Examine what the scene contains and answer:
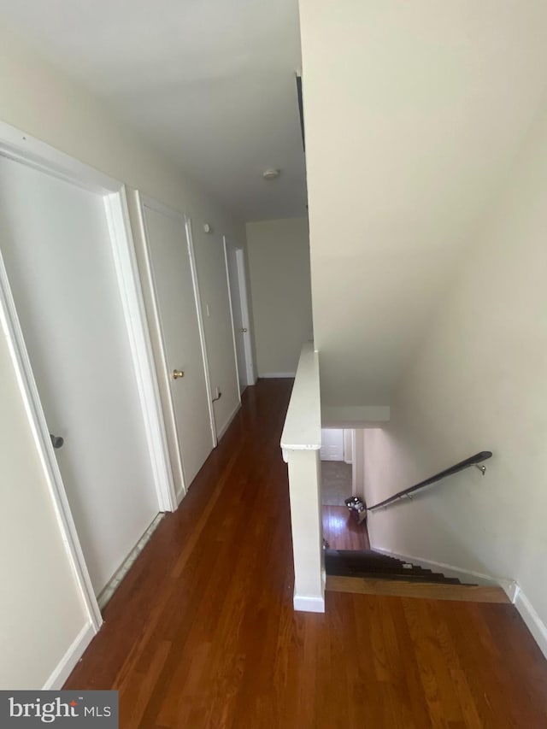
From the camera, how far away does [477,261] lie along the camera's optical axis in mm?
1513

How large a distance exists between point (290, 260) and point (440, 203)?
332cm

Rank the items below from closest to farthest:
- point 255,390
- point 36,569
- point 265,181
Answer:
point 36,569 → point 265,181 → point 255,390

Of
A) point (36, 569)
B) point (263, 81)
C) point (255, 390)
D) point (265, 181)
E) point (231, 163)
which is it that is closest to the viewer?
point (36, 569)

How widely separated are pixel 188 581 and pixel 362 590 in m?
0.89

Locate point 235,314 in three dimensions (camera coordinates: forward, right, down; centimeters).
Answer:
(400, -48, -62)

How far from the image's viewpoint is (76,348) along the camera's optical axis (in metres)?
1.48

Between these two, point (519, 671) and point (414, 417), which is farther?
point (414, 417)

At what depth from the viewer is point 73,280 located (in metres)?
1.47

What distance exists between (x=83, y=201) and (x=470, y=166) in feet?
5.60

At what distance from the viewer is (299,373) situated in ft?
7.32

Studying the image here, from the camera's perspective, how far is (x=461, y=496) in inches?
76.5

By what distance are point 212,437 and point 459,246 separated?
2396mm

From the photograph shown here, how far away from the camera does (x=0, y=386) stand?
1.06 meters

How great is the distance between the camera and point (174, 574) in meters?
1.72

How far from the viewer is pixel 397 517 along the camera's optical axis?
328 cm

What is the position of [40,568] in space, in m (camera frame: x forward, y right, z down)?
(1.19, -0.87, 0.76)

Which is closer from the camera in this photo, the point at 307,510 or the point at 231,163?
the point at 307,510

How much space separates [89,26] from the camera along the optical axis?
3.55 ft

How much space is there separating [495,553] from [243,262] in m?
3.90

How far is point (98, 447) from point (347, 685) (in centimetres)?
146

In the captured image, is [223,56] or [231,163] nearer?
[223,56]

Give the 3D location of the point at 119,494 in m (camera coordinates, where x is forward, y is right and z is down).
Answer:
(1.77, -0.86, 0.72)
